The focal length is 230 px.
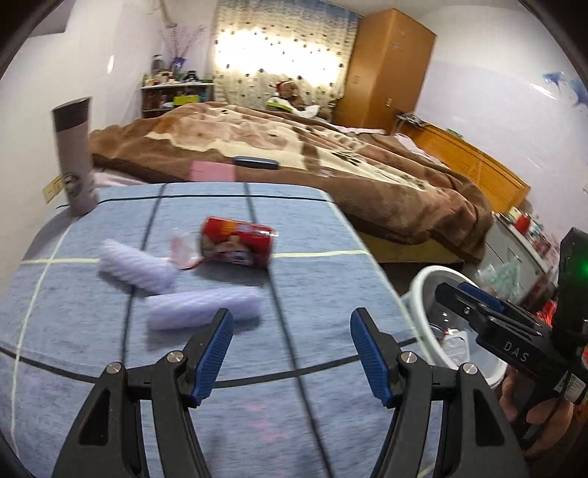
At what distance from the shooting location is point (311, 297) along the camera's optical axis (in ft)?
0.822

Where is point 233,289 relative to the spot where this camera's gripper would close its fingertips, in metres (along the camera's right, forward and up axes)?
(-0.052, 0.069, 0.002)

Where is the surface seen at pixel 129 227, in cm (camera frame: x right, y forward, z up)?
(-23.6, 26.6, 3.9)

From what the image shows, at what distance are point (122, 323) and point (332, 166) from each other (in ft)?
2.636

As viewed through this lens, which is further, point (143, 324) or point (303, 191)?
point (303, 191)

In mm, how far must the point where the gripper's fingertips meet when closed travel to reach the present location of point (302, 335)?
94

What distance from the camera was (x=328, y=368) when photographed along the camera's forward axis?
190 millimetres

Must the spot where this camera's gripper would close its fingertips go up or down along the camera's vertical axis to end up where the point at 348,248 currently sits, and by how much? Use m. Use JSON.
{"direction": "up", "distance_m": 0.043}

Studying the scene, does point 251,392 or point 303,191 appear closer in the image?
point 251,392

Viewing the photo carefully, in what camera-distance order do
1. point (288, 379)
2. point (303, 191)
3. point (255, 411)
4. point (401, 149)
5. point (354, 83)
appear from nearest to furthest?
point (255, 411) < point (288, 379) < point (303, 191) < point (401, 149) < point (354, 83)

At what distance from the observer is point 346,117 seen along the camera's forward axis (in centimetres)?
202.8

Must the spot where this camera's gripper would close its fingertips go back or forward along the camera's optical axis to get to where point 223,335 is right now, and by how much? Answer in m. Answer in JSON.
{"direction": "back", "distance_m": 0.031}

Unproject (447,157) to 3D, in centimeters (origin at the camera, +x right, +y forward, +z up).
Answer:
(119.1, 131.4, 73.8)

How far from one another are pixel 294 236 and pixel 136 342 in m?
0.245

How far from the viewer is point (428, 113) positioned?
150.4 cm

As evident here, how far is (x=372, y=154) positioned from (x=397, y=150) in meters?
0.454

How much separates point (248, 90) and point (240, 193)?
234.0 centimetres

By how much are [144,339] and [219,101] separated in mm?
2515

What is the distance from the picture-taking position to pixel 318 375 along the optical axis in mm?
183

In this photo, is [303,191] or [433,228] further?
[433,228]

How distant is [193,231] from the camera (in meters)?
0.290

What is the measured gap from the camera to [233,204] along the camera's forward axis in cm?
35.7

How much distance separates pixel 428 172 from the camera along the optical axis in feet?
3.150

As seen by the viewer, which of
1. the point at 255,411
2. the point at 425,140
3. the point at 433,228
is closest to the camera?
the point at 255,411

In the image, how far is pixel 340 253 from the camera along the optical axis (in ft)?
1.045

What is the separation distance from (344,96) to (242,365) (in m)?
2.667

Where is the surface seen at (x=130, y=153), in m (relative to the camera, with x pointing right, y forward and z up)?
(-0.444, 0.463, 0.277)
